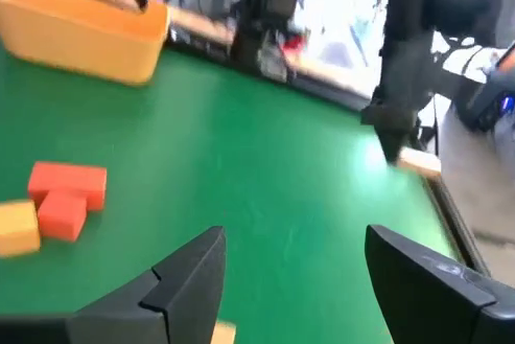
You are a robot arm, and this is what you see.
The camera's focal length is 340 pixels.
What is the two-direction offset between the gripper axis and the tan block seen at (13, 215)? Left: 217 millimeters, down: 60 millimeters.
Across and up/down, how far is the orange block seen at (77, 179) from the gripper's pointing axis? Left: 191 millimeters, down: 47 millimeters.
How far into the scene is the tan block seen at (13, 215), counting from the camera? 267 millimeters.
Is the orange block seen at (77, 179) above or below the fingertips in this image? Above.
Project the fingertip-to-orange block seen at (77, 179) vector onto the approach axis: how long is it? 198 millimeters.
